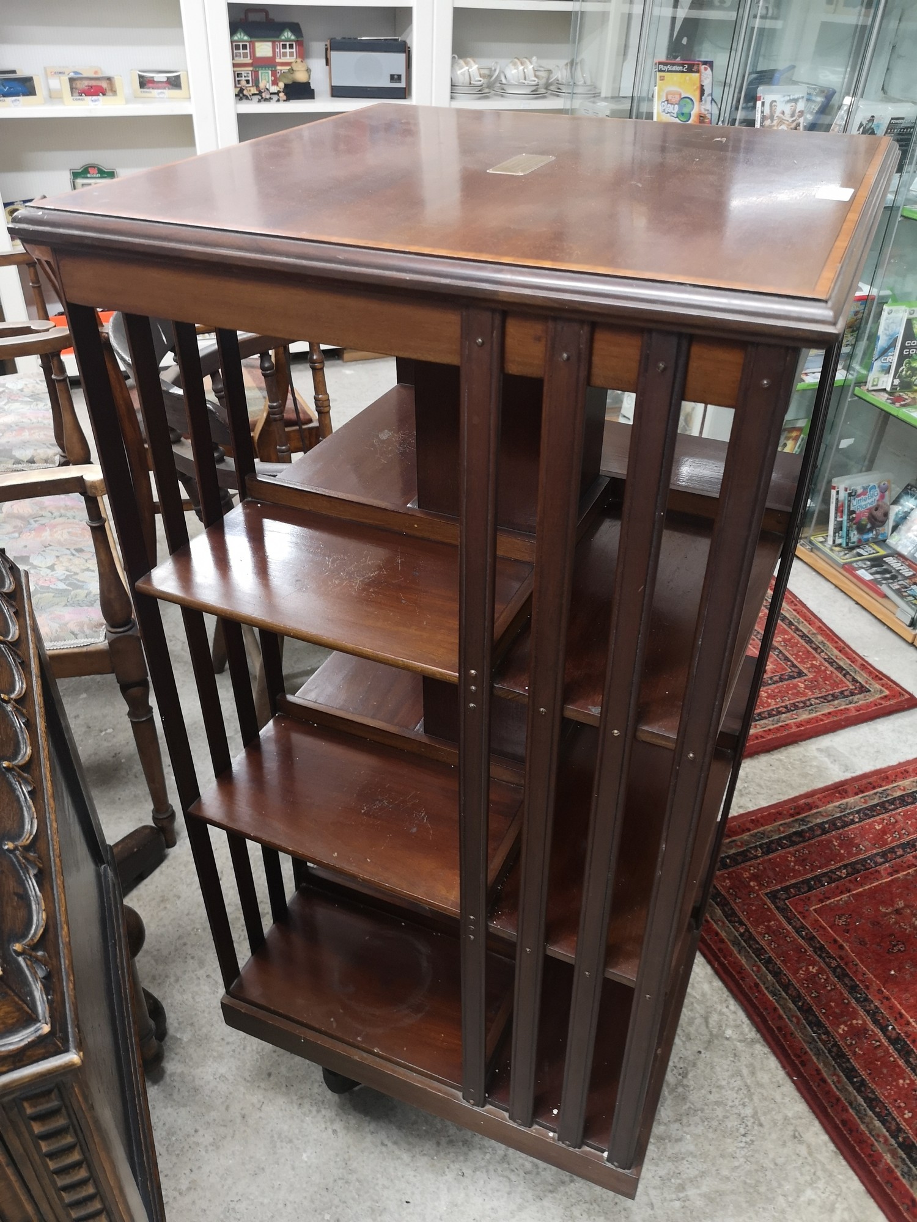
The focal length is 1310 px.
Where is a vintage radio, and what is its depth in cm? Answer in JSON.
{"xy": [367, 67], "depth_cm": 394.5}
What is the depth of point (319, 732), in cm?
177.4
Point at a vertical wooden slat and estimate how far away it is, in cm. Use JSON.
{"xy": [699, 711], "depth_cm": 128.2}
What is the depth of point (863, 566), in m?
3.063
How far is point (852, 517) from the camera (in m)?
3.123
